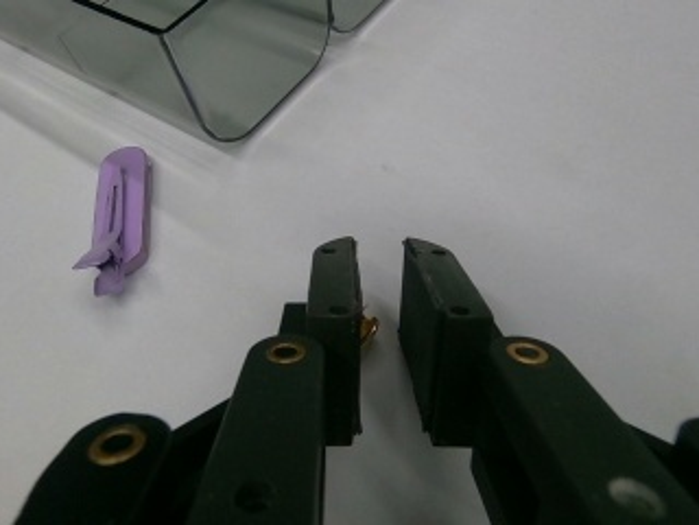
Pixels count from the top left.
Camera-to-spot at 36,311 range? [cm] A rough figure will do. Return JSON.
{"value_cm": 13}
Give the depth of the spot at 162,237 relative to the camera. [cm] A rough figure will do. Return JSON.
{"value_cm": 14}
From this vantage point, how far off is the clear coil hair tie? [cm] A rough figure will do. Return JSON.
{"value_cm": null}
Give a pixel on a purple clip, and its distance along the optical axis in cm. Return JSON.
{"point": [119, 215], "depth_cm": 13}
